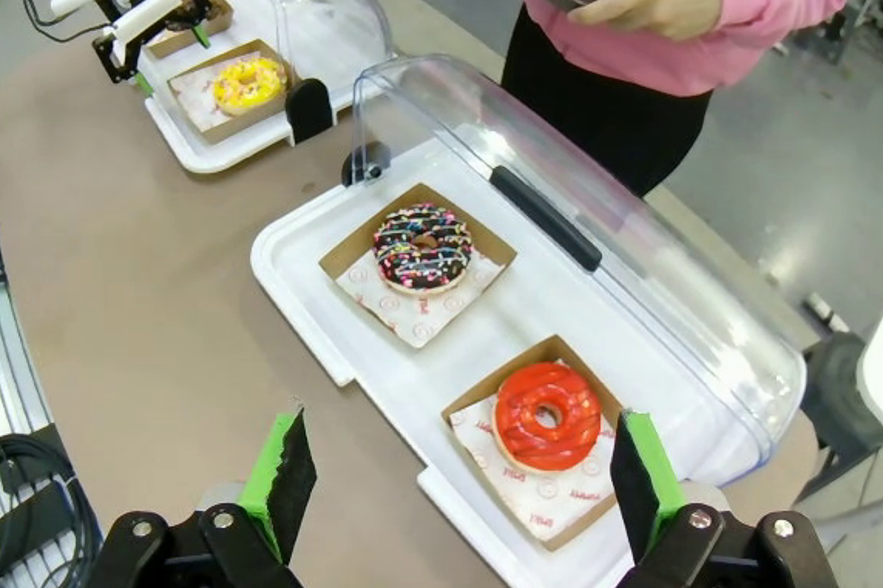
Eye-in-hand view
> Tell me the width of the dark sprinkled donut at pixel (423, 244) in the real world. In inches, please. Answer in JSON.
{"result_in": 3.6}
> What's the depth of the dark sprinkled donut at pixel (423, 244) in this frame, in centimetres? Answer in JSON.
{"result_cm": 52.0}
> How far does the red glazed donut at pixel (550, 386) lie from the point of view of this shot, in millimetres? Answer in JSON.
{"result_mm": 451}
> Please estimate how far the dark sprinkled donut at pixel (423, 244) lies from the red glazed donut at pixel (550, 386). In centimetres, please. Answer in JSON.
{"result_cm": 17.5}
